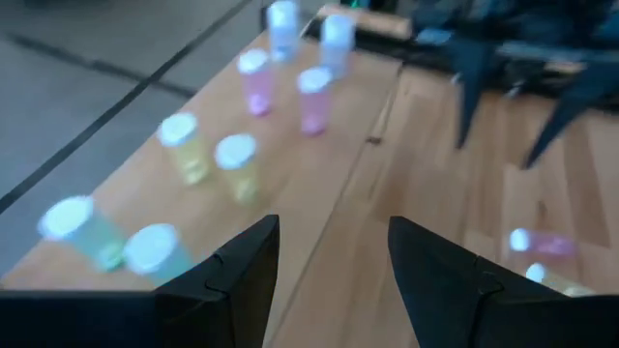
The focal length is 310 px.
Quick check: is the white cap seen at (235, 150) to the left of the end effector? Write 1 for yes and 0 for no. 1
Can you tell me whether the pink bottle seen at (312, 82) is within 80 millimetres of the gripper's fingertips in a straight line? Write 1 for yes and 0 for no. 0
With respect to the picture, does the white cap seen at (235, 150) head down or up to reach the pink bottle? up
